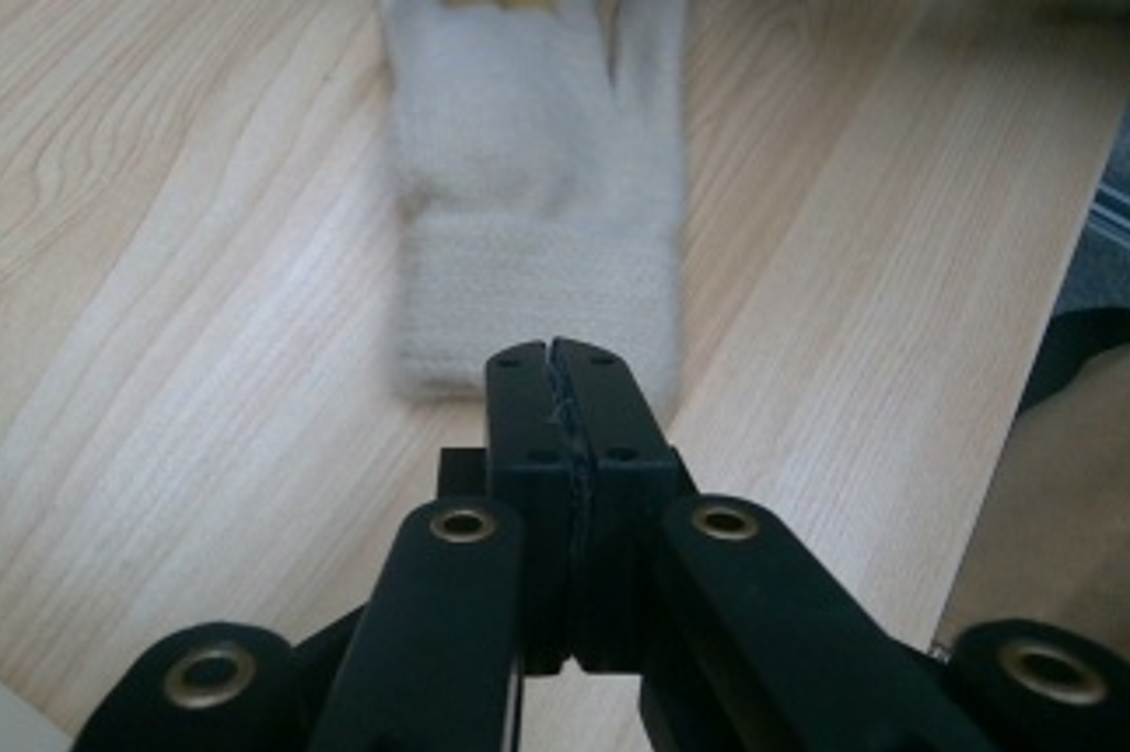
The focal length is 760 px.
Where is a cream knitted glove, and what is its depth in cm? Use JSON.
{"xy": [540, 148], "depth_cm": 24.3}
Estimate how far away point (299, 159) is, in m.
0.235
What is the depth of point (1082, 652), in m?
0.061
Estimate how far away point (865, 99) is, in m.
0.262
